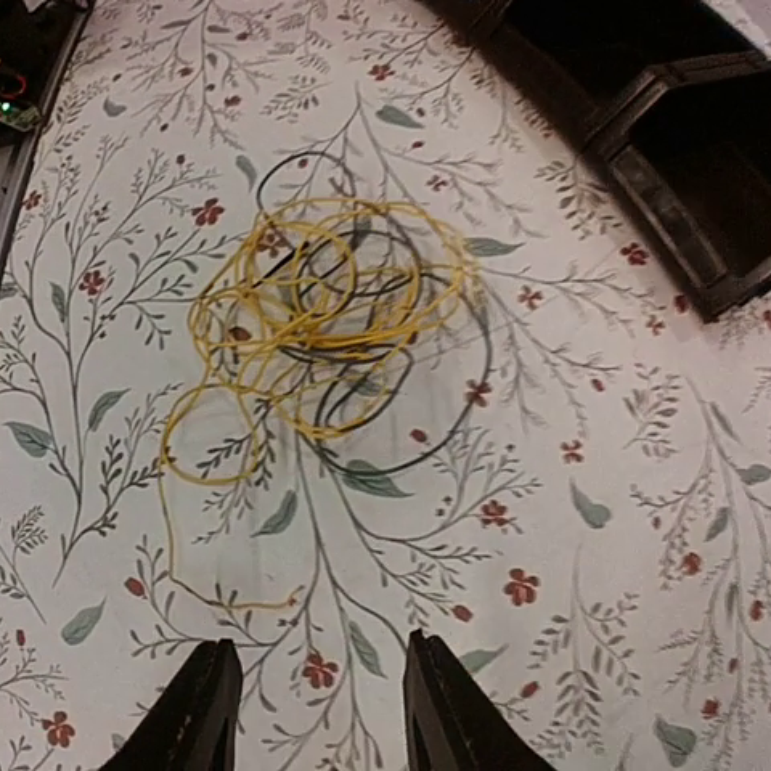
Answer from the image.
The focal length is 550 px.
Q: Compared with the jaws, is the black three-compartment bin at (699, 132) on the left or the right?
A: Right.
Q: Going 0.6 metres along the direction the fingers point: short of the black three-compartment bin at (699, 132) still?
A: No.
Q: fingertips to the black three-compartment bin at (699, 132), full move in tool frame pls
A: 0.259 metres to the right / 0.120 metres up / 0.256 metres forward.
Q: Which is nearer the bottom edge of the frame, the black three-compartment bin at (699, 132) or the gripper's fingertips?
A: The gripper's fingertips.
